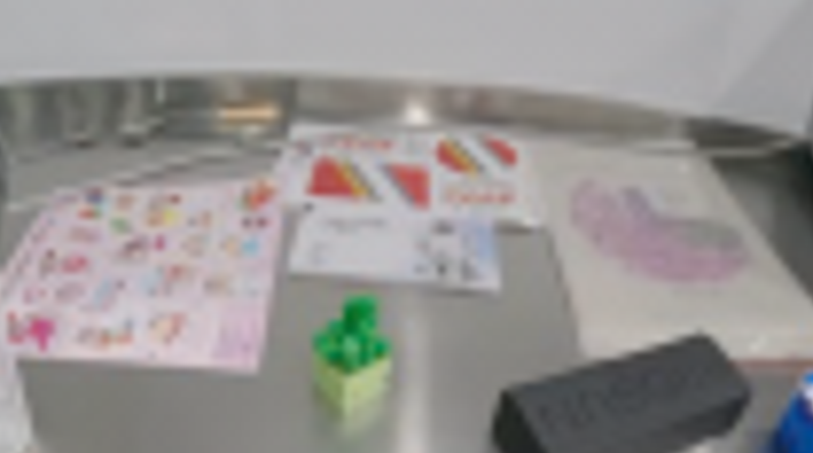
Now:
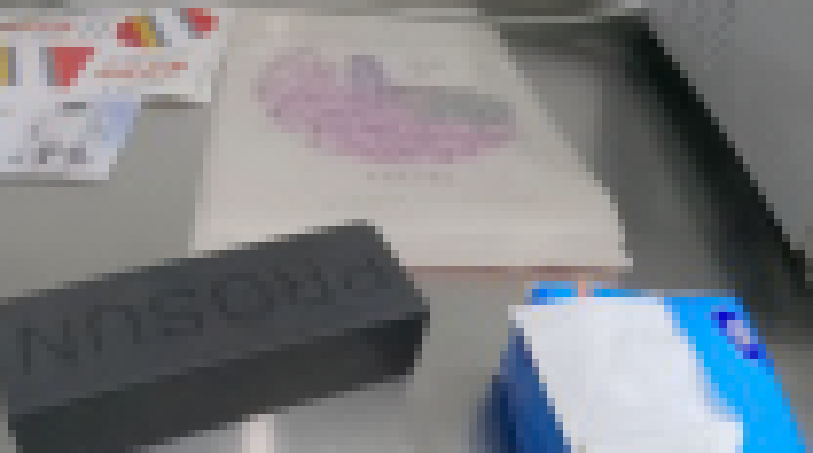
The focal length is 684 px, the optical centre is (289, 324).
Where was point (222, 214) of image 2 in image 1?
[593, 324]
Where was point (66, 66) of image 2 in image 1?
[412, 186]
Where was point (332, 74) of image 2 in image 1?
[617, 205]
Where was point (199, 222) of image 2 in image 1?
[582, 330]
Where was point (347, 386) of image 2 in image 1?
[703, 440]
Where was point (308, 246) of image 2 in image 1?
[680, 349]
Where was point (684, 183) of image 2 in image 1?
out of view
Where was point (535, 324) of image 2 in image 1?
out of view
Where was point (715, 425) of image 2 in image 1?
out of view
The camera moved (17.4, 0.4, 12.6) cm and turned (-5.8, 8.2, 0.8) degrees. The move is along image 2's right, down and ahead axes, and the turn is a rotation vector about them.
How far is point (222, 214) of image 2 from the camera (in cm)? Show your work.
In image 1: (593, 324)
Lens distortion: too large to triangulate
Depth by eye ≈ 32.2 cm
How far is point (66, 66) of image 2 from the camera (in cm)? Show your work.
In image 1: (412, 186)
Lens distortion: too large to triangulate
Depth by eye ≈ 42.8 cm
